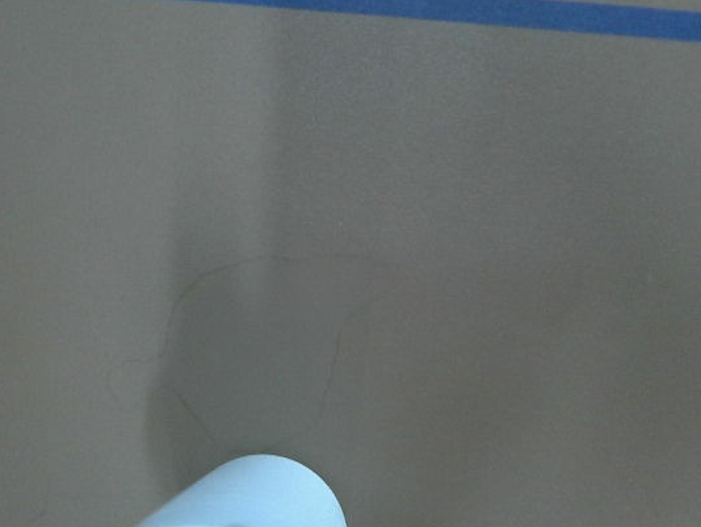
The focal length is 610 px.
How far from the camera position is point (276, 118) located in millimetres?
214

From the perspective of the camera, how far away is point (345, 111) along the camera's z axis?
0.214 metres

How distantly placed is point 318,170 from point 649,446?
5.92 inches

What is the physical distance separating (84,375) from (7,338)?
32 mm

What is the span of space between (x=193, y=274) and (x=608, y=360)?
149 millimetres

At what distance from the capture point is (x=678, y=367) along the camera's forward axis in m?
0.212

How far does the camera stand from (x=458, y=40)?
0.697 feet

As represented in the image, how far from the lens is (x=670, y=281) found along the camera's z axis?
0.696 feet

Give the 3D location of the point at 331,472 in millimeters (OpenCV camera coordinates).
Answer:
(-7, 75, 216)

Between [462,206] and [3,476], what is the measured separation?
19.4 cm

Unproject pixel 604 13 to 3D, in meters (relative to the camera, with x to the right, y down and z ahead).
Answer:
(0.087, -0.086, 0.211)

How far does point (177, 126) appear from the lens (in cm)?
21.5

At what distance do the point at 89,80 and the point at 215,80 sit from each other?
0.046m

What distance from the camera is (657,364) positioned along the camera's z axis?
21.3cm

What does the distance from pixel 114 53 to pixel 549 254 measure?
6.68 inches

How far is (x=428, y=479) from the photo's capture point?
21.5cm

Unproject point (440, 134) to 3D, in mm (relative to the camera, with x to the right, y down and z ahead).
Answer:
(31, -45, 213)

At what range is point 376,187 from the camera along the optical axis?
0.214 m
